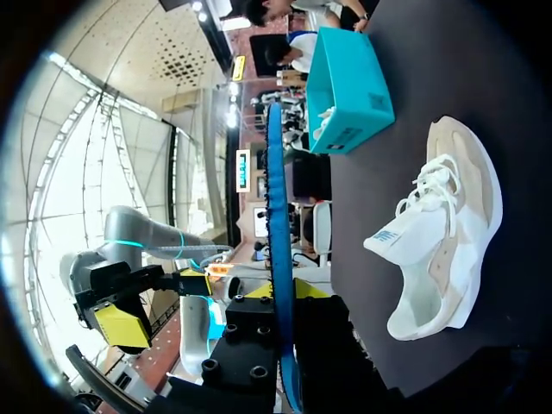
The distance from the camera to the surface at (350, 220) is 65.0 centimetres.
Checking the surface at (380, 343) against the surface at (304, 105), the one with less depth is the surface at (380, 343).
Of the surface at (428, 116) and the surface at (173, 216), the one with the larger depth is the surface at (173, 216).
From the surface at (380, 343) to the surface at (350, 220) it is 44.5 centimetres.
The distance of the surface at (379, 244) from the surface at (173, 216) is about 658.8 centimetres.
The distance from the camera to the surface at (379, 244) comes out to 14.1 centimetres.
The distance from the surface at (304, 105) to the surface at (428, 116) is 485.3 centimetres.
